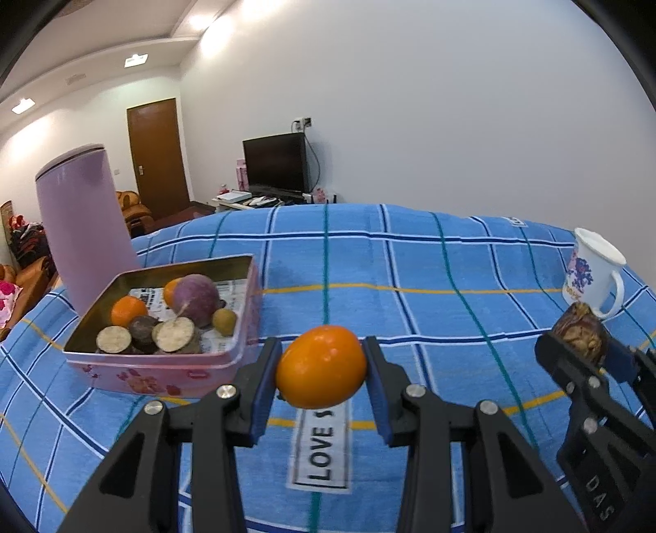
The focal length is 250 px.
Prompt: If the image were flipped so that up becomes down, which side of the smooth round orange seen at (322, 369) would the orange fruit seen at (126, 308) be on, right or left?
Response: left

Prompt: Should the camera pan left to bring the orange fruit seen at (126, 308) to the centre of the shot?
Response: yes

Prompt: If a fog effect that thickens with distance were added to this image, which of the smooth round orange seen at (322, 369) or the orange fruit seen at (126, 308) would look more washed out?
Response: the orange fruit

Prompt: If the camera pans right, will the cloth seen at (456, 298) drift toward the middle of the frame?
Response: yes

Prompt: Of the statements the smooth round orange seen at (322, 369) is nearer or the orange fruit seen at (126, 308) is nearer, regarding closeness to the lens, which one holds?
Response: the smooth round orange is nearer

